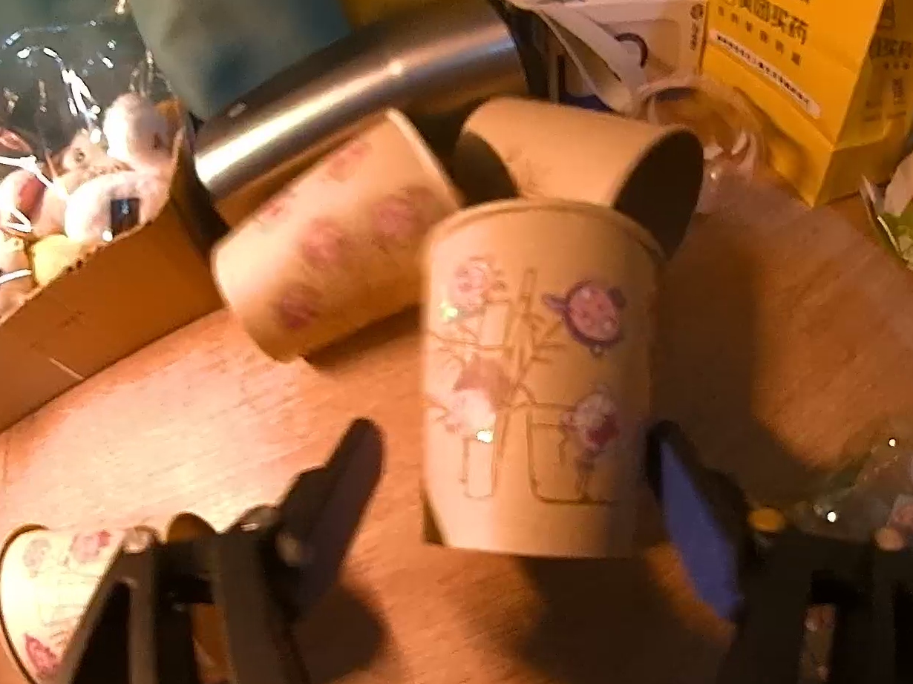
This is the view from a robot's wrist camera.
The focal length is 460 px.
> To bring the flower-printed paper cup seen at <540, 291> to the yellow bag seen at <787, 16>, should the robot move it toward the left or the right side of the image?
Right
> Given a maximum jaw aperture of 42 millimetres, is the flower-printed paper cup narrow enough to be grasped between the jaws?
No
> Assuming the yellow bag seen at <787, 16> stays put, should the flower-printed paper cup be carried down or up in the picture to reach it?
Up
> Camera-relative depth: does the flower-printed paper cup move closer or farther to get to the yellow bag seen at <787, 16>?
Farther
